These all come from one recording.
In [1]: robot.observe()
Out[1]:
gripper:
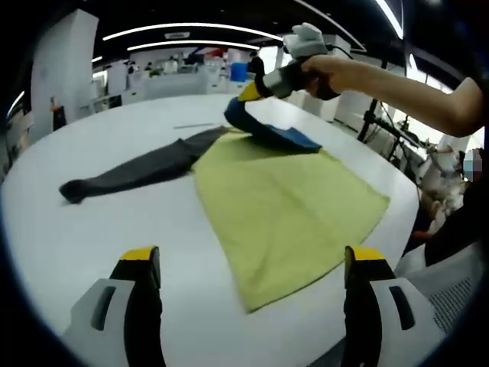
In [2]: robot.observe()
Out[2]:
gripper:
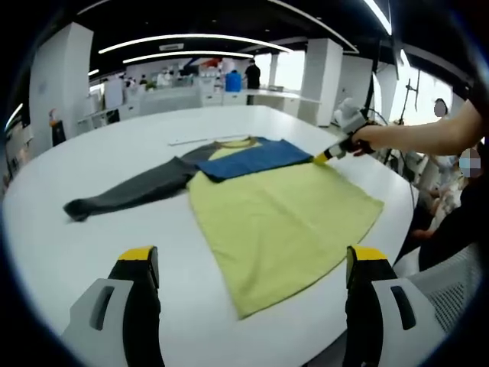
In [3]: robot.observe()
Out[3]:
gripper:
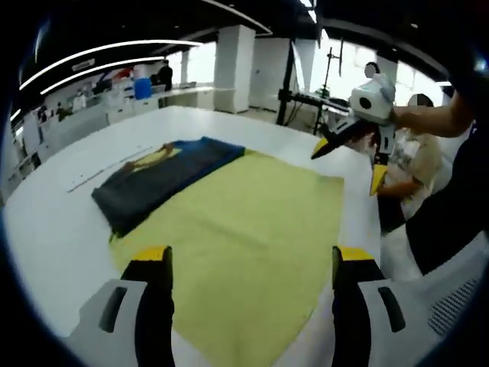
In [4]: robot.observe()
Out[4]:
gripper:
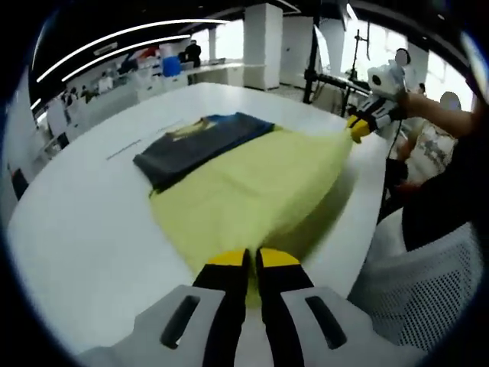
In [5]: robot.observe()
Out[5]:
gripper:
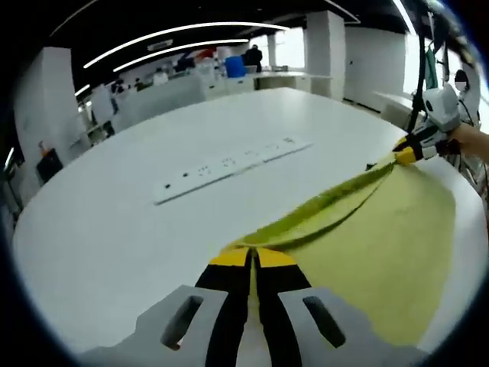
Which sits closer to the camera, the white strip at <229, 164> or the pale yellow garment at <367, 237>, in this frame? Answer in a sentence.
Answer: Weighing the white strip at <229, 164> against the pale yellow garment at <367, 237> for camera distance, the nearer is the pale yellow garment.
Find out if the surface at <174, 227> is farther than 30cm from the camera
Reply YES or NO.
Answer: NO
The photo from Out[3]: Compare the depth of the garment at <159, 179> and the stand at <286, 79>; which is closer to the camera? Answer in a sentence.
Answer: Comparing how far the garment at <159, 179> and the stand at <286, 79> are from the camera, the nearer is the garment.
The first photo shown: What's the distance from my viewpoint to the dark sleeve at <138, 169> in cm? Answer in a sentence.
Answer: From the lens, the dark sleeve at <138, 169> is about 25.0cm away.
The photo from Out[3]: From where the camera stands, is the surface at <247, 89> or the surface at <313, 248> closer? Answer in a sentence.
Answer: The surface at <247, 89> and the surface at <313, 248> differ in depth, and the closer of them is the surface at <313, 248>.
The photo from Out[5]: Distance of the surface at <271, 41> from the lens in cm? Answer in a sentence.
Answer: The range from the camera to the surface at <271, 41> is 425.6cm.
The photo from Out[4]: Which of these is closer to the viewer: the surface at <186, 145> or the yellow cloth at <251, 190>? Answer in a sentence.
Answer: Comparing the surface at <186, 145> and the yellow cloth at <251, 190>, the smaller distance from the camera belongs to the yellow cloth at <251, 190>.
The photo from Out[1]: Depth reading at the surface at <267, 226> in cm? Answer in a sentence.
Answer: The depth of the surface at <267, 226> is 20.6cm.
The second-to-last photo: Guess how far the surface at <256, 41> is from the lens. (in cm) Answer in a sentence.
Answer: The photo places the surface at <256, 41> at a depth of 306.0cm.
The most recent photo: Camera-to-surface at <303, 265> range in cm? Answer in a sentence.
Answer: From where the picture was taken, the surface at <303, 265> is about 11.8cm away.
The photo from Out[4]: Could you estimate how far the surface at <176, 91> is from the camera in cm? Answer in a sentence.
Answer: The surface at <176, 91> is at a depth of 83.1cm.
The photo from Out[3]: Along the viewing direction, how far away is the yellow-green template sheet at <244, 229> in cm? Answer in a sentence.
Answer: From the look of it, the yellow-green template sheet at <244, 229> is 20.2cm from the camera.
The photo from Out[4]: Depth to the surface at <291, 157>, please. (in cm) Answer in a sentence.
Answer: Measured from the camera, the surface at <291, 157> is 28.7cm away.
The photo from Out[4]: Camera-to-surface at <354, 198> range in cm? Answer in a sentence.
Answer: The range from the camera to the surface at <354, 198> is 24.5cm.
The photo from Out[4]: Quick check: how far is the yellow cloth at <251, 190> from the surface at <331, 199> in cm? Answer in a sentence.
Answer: The segment joining the yellow cloth at <251, 190> and the surface at <331, 199> has a length of 13.4cm.
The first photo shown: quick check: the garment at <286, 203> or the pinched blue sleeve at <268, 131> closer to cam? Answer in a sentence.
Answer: Checking the garment at <286, 203> against the pinched blue sleeve at <268, 131>, the one with less depth is the garment.
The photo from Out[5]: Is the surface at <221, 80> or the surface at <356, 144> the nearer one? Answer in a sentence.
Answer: Out of the surface at <221, 80> and the surface at <356, 144>, closest to the camera is the surface at <356, 144>.
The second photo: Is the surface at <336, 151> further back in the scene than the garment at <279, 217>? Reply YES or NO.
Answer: YES
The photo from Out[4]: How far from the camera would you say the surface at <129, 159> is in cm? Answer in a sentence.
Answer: The camera sees the surface at <129, 159> at a depth of 32.0cm.
